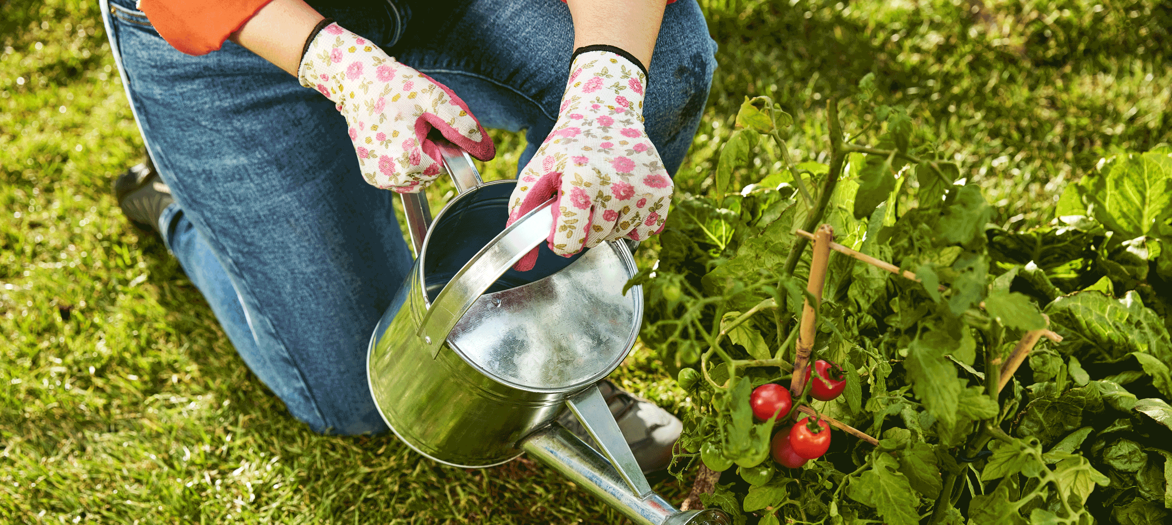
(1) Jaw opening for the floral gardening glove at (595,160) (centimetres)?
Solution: ~11.7 centimetres
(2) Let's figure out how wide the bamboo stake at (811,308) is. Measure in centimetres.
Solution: ~1.1 centimetres
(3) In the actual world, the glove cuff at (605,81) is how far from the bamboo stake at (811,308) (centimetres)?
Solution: ~29.9 centimetres
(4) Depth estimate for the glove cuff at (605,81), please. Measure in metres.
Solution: ~0.803 metres
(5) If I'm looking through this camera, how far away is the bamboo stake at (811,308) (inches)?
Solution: ~25.2 inches
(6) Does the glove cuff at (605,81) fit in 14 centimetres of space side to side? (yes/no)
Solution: yes
